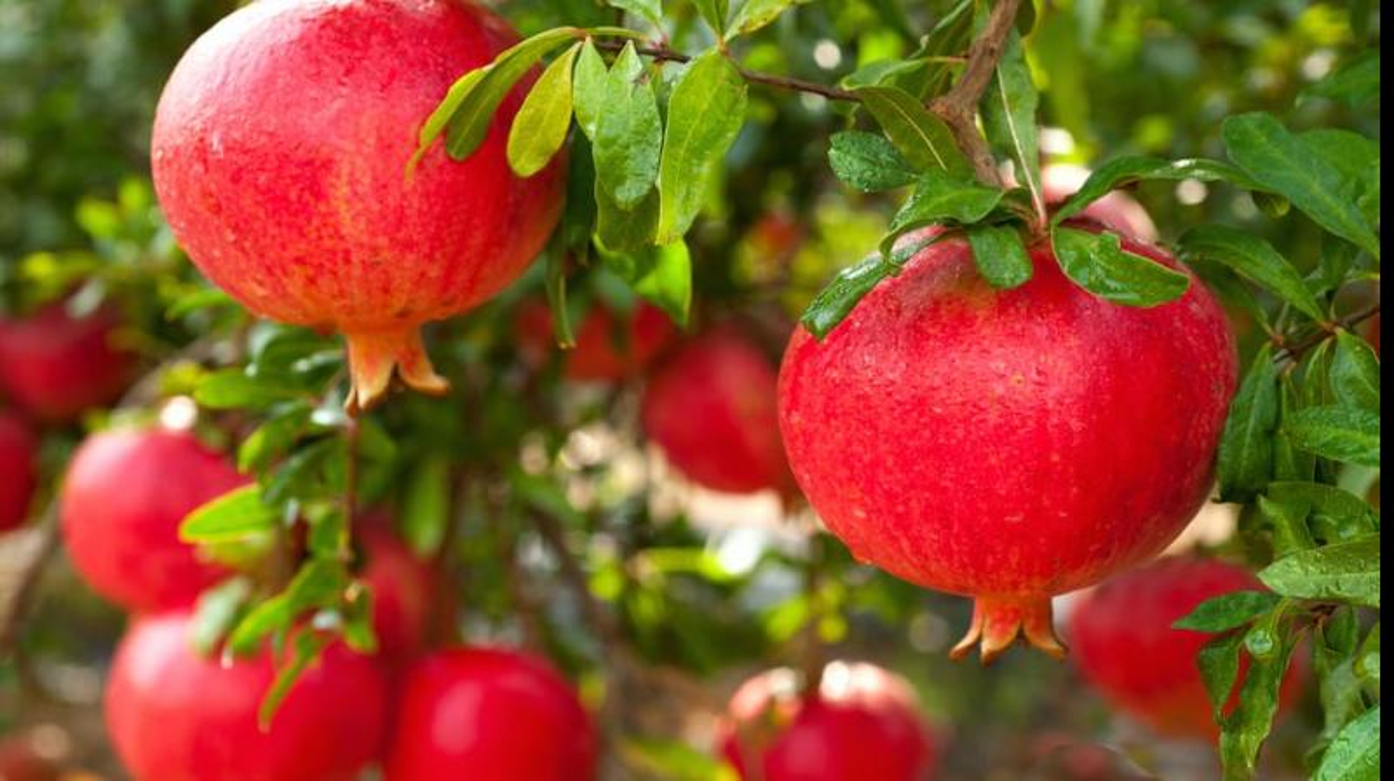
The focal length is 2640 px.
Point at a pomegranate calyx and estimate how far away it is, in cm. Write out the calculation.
Pixel: (1009, 626)
Edges: (950, 651), (1053, 621)
Size in the image = √((1053 - 950)² + (651 - 621)²) = 107 px
Real size ≈ 2.2 cm
Distance = focal length · real size / size in the image = 2640 · 2.2 / 107 = 54.3 cm
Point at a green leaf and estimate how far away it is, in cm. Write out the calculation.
Pixel: (1145, 173)
Edges: (1056, 210), (1253, 178)
Size in the image = √((1253 - 1056)² + (210 - 178)²) = 200 px
Real size ≈ 3.9 cm
Distance = focal length · real size / size in the image = 2640 · 3.9 / 200 = 51.5 cm
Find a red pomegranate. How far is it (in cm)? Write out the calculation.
Pixel: (1006, 433)
Edges: (786, 443), (1222, 419)
Size in the image = √((1222 - 786)² + (443 - 419)²) = 437 px
Real size ≈ 8.4 cm
Distance = focal length · real size / size in the image = 2640 · 8.4 / 437 = 50.7 cm
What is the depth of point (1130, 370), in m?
0.508
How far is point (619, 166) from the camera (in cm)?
51.3
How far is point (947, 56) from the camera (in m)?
0.556
